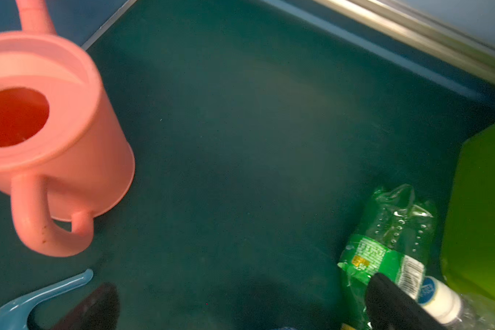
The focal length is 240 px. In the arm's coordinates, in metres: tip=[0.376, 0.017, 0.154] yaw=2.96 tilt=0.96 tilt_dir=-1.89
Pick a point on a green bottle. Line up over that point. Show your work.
Green bottle: pixel (385, 241)
Going straight down, the gripper lands at: (203, 288)
Gap right in the picture ≈ 0.167 m
Gap up in the picture ≈ 0.036 m
Picture right, in the arm's axes = (cos(yaw), sin(yaw)) = (cos(2.96), sin(2.96)) = (-0.984, 0.181)
Picture up, in the arm's axes = (-sin(yaw), cos(yaw)) = (-0.181, -0.984)
Move = gap right * picture right + gap up * picture up = 0.167 * (-0.984, 0.181) + 0.036 * (-0.181, -0.984) = (-0.171, -0.005) m
Goal = tip + move = (0.376, 0.017) + (-0.171, -0.005) = (0.205, 0.012) m
Distance to move = sqrt((-0.171)^2 + (-0.005)^2) = 0.171 m
Lined up to begin with (within 0.02 m)? 0.171 >= 0.02, so no
